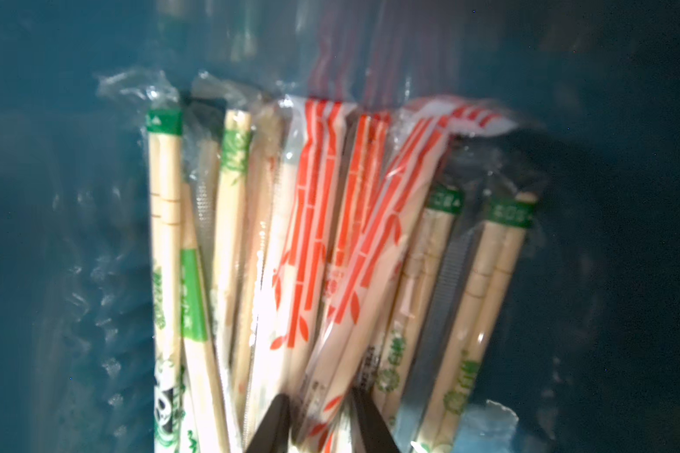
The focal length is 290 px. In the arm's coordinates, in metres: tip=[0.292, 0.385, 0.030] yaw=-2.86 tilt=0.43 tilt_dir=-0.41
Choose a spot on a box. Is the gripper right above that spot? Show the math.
Box: pixel (34, 209)
Going straight down, the gripper lands at: (329, 409)
Error right in the picture ≈ -0.073 m
Error up in the picture ≈ 0.060 m
Picture right, in the arm's axes = (cos(yaw), sin(yaw)) = (cos(-2.86), sin(-2.86)) = (-0.961, -0.278)
Picture up, in the arm's axes = (-sin(yaw), cos(yaw)) = (0.278, -0.961)
Move = error right × picture right + error up × picture up = -0.073 × (-0.961, -0.278) + 0.060 × (0.278, -0.961) = (0.087, -0.037) m
Target = tip + move = (0.292, 0.385) + (0.087, -0.037) = (0.379, 0.348) m
Length of the move = √(0.087² + (-0.037)²) = 0.095 m
Lined up (within 0.02 m)? 0.095 ≥ 0.02, so no
